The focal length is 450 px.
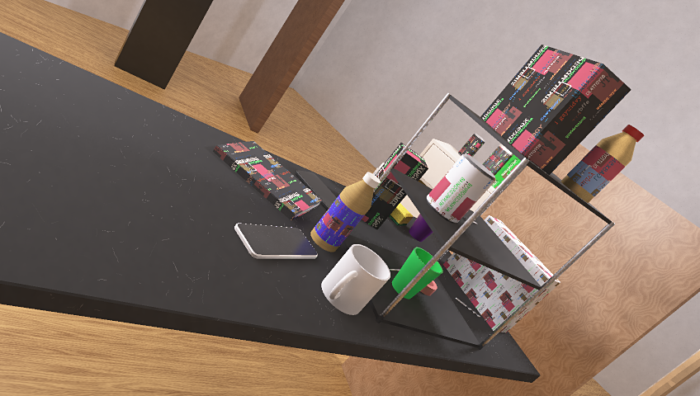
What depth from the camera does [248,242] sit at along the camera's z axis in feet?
2.249

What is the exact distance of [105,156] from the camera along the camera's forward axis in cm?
65.0

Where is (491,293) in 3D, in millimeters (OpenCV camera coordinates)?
(332, 224, 1057)

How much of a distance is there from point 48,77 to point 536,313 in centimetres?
122.9

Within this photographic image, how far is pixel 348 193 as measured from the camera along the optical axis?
0.805 meters

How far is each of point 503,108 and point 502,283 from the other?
44.5 cm

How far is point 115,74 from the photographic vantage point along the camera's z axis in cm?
250.3

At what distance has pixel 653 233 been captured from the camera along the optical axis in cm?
108.4

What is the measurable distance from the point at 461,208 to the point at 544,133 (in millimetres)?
197

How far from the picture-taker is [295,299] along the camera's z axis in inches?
26.02

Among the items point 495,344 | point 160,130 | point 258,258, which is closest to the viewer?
point 258,258

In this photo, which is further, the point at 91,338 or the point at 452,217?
the point at 91,338

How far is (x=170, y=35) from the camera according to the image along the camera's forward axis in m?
2.575

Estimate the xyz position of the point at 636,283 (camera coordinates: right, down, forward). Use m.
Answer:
(0.684, 0.204, 1.077)

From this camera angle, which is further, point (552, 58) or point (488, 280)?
point (488, 280)

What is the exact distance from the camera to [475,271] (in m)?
1.103

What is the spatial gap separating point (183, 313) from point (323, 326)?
0.212 meters
